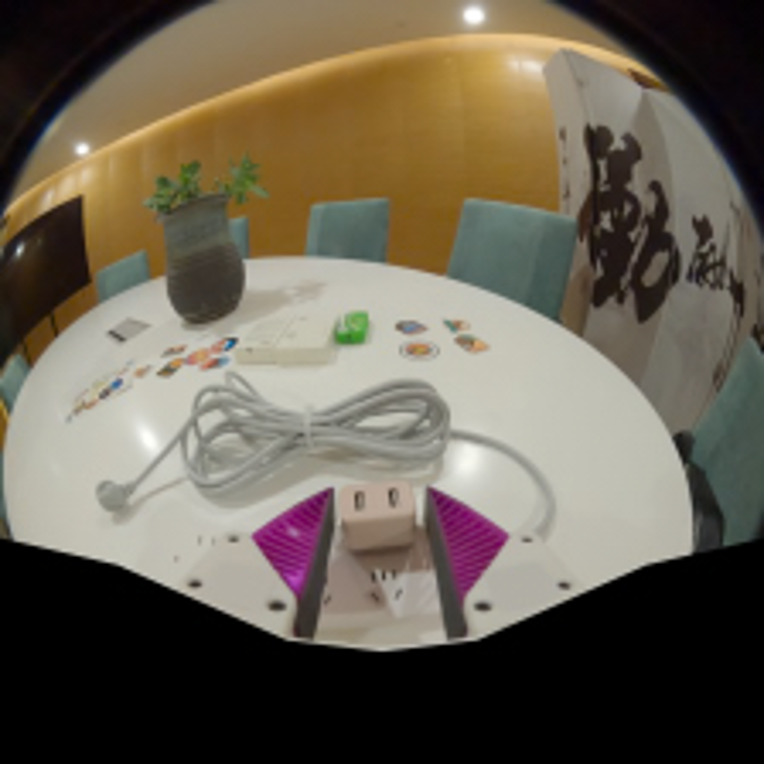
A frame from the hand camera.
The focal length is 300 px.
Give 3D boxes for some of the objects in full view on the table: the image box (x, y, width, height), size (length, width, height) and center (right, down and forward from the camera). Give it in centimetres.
coiled gray cable: [96, 372, 460, 160], [54.1, 21.7, 6.2], [-13.2, 3.7, 27.2] cm

